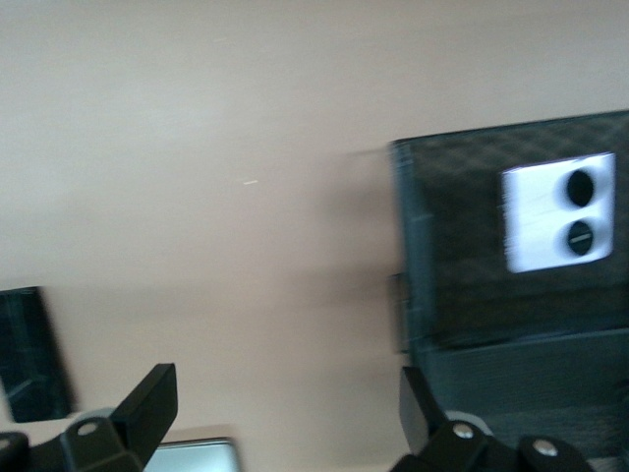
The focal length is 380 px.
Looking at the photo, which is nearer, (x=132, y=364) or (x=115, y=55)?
(x=115, y=55)

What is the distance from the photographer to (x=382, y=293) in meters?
0.404

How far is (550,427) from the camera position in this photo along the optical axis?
1.364 ft

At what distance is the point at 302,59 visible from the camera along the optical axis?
35.4 centimetres

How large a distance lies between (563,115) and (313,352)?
1.140ft

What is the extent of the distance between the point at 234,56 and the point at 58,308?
331 millimetres

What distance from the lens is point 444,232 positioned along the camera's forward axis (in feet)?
1.263

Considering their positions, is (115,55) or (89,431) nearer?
(89,431)

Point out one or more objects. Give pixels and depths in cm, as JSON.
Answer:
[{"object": "lilac-white phone", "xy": [560, 210], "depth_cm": 37.5}]

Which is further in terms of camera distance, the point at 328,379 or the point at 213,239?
the point at 328,379

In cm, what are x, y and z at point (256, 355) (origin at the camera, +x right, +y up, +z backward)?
(-6.8, -13.2, -42.4)

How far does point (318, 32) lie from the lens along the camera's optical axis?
348mm

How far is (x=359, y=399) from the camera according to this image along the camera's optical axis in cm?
43.4

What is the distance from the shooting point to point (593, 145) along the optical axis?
363mm

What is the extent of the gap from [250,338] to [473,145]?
1.006 ft

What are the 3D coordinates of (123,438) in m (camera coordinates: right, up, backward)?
(-0.058, -0.060, -0.112)

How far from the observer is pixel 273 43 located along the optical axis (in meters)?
0.351

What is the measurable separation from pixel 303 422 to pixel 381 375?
110 millimetres
